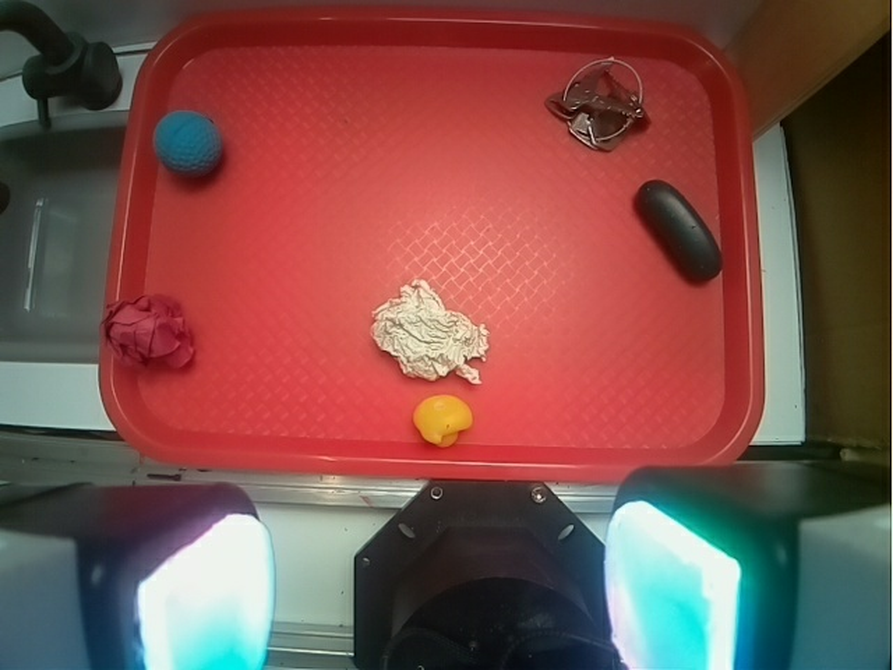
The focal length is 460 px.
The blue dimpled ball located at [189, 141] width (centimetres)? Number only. 4.1
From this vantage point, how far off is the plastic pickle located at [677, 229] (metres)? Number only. 0.273
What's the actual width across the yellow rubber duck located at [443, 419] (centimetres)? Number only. 3.1
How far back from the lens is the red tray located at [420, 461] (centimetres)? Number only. 27.5
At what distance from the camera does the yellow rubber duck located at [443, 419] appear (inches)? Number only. 10.3
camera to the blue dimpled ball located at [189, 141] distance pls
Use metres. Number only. 0.277
